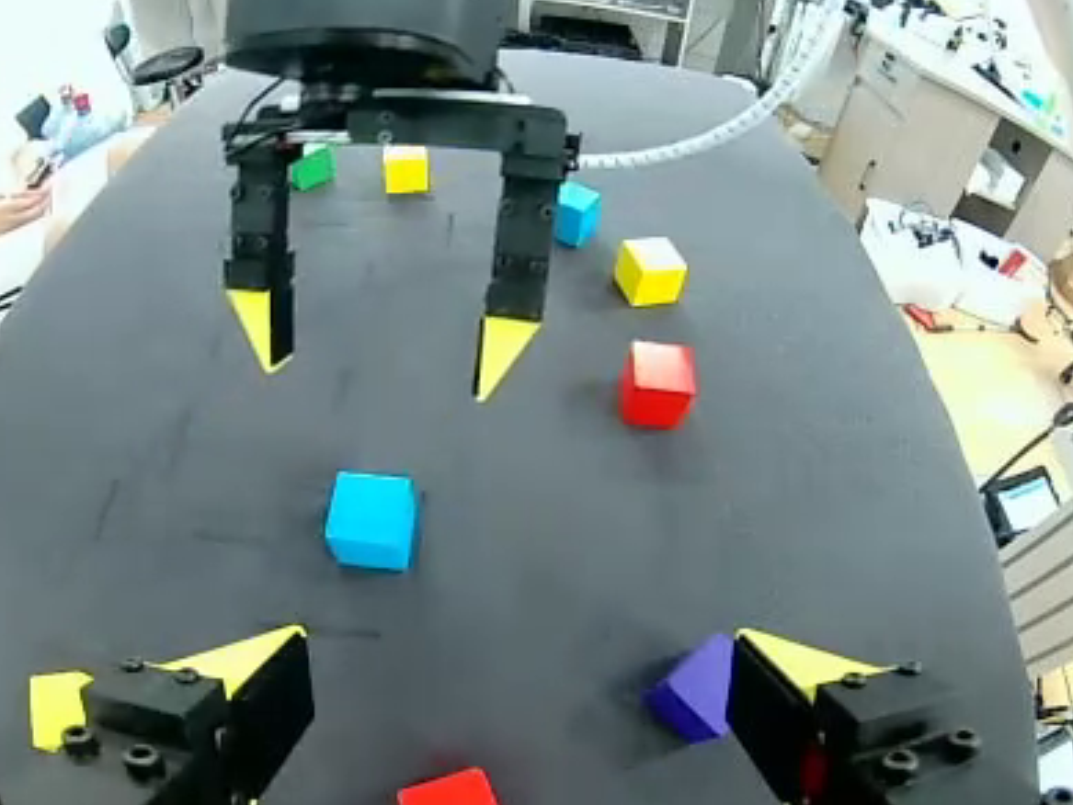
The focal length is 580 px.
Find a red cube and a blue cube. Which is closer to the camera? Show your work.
Red cube: pixel (660, 387), depth ≈ 26.7 cm
Blue cube: pixel (370, 525), depth ≈ 21.7 cm
Depths: 21.7 < 26.7
Answer: blue cube
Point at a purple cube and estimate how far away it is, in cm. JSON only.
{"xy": [690, 701], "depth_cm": 18.4}
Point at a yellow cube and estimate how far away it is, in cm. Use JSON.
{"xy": [646, 268], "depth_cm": 31.9}
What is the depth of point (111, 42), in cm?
146.7
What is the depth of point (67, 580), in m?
0.212
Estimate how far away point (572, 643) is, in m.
0.224
